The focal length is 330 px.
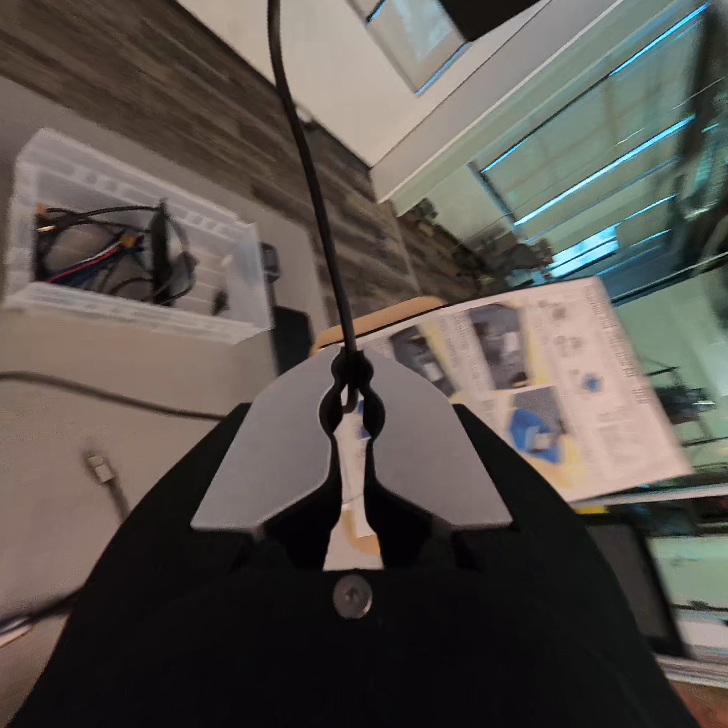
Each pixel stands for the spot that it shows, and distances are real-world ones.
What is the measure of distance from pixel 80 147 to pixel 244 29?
8.685ft

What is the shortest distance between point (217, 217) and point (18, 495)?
1.491ft

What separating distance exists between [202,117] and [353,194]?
140.0 cm

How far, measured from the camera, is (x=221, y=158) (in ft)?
5.952

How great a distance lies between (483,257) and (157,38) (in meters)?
4.086

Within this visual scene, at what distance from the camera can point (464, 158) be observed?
3.186 meters

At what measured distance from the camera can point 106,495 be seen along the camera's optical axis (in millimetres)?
378

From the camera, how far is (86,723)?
38 mm

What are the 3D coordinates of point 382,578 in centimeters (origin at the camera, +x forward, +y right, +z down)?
(5.2, 0.3, 3.4)

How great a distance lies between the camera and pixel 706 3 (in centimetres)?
283.5

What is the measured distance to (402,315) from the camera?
0.503 m

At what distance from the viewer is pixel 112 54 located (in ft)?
5.000

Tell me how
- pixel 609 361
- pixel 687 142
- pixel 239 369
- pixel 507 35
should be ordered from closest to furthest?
pixel 609 361
pixel 239 369
pixel 507 35
pixel 687 142

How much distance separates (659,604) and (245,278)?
39.18 inches

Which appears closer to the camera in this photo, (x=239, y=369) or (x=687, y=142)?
(x=239, y=369)

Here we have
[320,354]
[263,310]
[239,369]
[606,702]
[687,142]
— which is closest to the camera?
[606,702]

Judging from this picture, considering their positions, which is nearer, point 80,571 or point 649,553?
point 80,571

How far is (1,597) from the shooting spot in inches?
11.64

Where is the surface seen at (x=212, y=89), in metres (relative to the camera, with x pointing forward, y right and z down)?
(1.985, -0.927, -1.660)

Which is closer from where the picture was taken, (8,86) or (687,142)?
(8,86)

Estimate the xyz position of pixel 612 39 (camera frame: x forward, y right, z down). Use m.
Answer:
(2.491, 1.818, -2.388)

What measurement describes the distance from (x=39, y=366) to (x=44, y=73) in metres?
1.648

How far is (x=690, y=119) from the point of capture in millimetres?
3995
